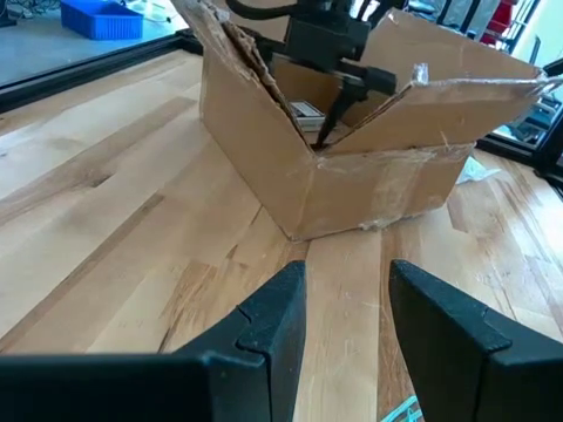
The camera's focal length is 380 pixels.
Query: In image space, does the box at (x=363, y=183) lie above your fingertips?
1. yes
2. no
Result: 1.
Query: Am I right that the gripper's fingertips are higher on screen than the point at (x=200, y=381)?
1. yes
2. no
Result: 1.
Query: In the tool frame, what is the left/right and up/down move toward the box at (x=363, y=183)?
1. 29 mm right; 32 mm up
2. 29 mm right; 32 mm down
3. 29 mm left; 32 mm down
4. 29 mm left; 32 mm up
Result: 2.
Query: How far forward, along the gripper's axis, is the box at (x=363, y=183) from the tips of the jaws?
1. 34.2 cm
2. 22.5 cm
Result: 2.
